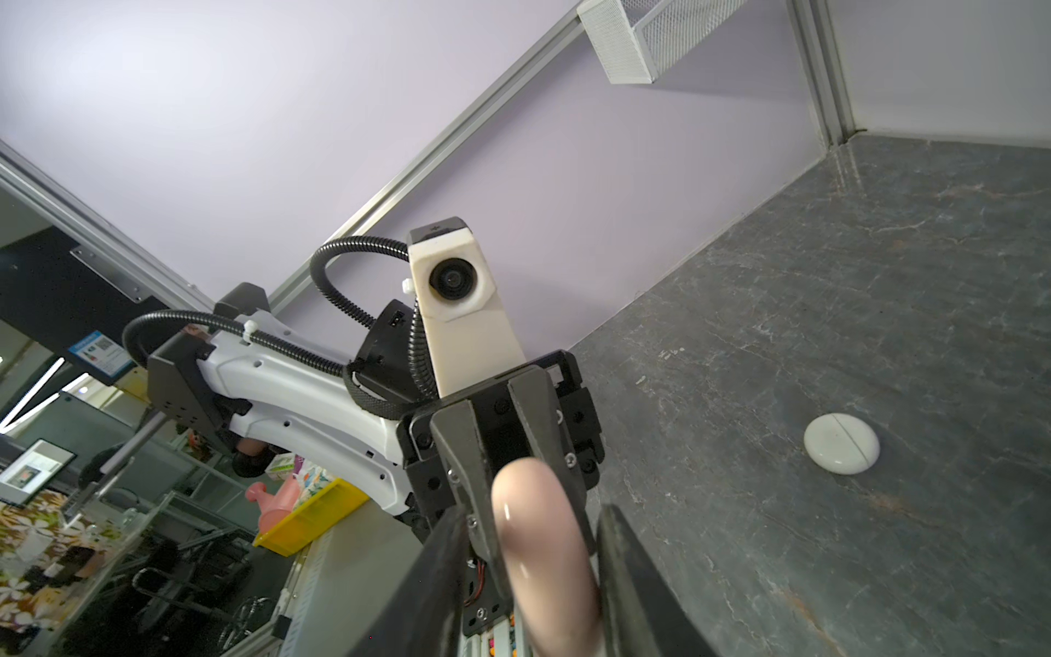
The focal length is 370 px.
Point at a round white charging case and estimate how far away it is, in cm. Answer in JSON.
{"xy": [842, 444], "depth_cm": 30.7}
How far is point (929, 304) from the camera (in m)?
0.356
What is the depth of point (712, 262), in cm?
59.3
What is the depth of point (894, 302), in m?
0.377
